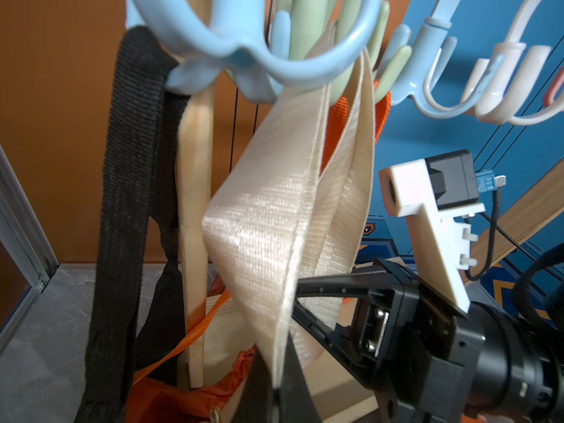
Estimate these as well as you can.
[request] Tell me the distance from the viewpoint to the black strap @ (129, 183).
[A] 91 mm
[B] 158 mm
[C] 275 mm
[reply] A
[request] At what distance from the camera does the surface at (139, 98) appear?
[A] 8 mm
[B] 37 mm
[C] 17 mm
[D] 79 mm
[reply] D
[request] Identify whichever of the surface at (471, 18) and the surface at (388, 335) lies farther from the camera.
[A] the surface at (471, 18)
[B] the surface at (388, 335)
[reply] A
